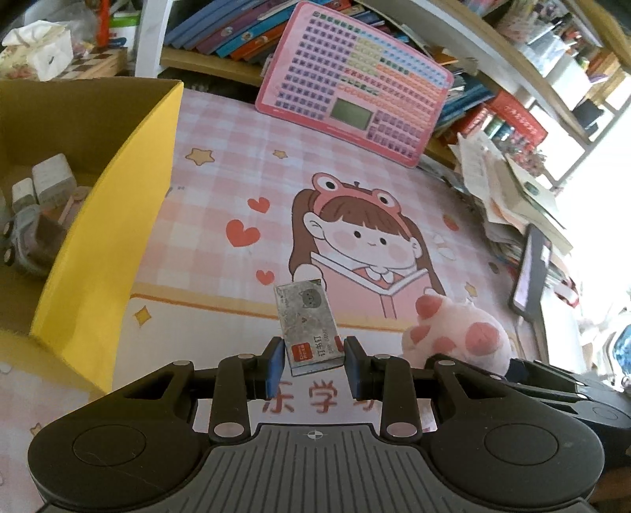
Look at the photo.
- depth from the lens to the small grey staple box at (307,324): 15.2 centimetres
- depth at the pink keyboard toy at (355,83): 42.1 centimetres
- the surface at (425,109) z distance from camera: 46.2 centimetres
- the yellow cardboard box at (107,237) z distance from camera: 12.9 centimetres
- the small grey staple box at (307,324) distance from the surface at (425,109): 50.0 centimetres
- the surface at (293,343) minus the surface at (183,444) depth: 9.2 centimetres
